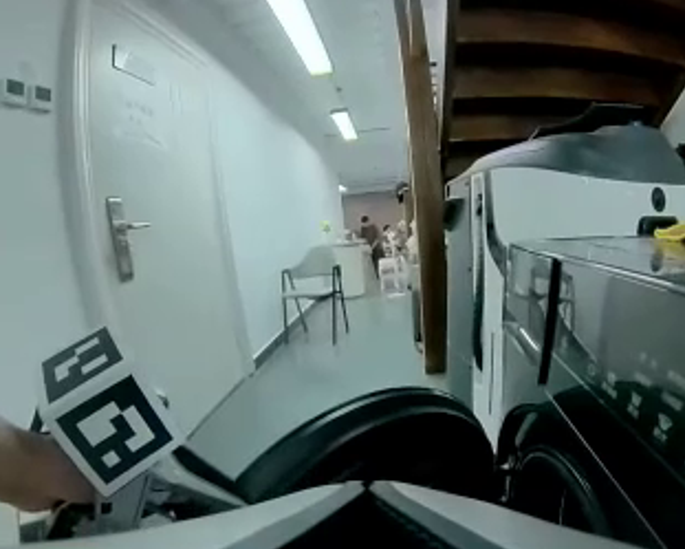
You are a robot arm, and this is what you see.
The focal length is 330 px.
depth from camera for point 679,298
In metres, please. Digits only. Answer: 0.12
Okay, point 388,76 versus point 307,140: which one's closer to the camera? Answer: point 388,76
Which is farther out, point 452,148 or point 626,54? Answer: point 452,148
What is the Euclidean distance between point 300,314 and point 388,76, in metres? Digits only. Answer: 2.45
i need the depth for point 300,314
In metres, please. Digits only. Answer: 2.95
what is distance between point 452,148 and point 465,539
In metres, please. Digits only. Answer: 1.77
